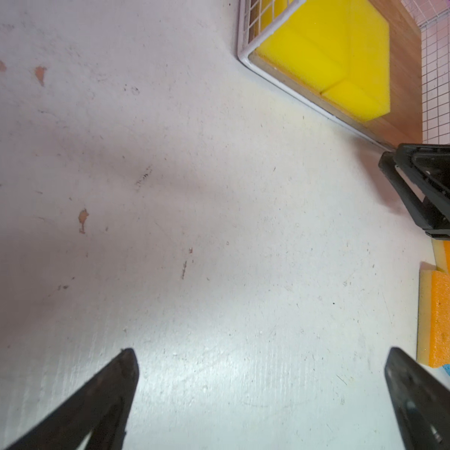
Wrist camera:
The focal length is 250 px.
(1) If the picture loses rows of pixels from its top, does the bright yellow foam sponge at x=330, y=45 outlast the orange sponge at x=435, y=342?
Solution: no
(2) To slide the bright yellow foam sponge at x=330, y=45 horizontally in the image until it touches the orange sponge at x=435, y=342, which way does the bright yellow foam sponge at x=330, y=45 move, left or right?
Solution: right
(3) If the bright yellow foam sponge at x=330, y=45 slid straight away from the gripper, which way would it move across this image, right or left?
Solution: right
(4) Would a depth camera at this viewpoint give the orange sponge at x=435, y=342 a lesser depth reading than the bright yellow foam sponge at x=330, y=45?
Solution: no
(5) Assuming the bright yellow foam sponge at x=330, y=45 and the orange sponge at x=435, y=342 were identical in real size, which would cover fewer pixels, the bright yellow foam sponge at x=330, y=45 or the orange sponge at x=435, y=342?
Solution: the orange sponge
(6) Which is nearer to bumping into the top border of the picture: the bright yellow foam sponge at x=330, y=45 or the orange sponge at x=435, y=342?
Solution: the bright yellow foam sponge
